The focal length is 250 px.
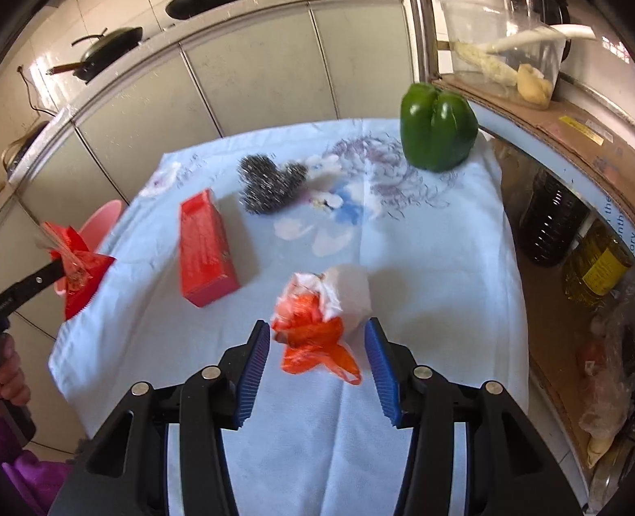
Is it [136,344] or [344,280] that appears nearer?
[344,280]

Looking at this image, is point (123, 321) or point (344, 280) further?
point (123, 321)

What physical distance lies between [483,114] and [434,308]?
0.318 metres

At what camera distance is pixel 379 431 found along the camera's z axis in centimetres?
11.1

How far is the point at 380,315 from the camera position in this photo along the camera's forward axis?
6.05 inches

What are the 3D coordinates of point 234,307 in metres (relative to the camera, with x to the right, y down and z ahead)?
(-0.063, 0.038, 0.182)

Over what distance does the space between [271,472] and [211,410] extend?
93 mm

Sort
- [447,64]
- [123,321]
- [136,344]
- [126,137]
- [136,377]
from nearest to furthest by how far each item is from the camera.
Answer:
1. [136,377]
2. [136,344]
3. [123,321]
4. [447,64]
5. [126,137]

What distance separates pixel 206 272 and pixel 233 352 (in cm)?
10.7

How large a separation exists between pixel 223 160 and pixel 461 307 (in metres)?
0.339

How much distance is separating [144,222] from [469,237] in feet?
1.279

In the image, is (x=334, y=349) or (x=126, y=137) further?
(x=126, y=137)

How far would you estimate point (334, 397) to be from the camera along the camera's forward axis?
5.08 inches

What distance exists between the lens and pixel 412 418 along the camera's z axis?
0.203 feet

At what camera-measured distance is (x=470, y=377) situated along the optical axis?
114 millimetres

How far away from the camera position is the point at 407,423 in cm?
6.2

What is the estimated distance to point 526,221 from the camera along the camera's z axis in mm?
466

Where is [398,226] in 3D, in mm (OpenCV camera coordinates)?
(65, -26, 195)

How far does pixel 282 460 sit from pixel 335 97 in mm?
917

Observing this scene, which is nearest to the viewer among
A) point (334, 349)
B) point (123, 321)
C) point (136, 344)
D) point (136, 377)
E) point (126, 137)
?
point (334, 349)

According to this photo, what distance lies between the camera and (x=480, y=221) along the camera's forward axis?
173 mm

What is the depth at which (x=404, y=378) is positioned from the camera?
0.241 ft

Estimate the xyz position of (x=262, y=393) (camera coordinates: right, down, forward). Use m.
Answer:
(-0.034, 0.085, 0.138)
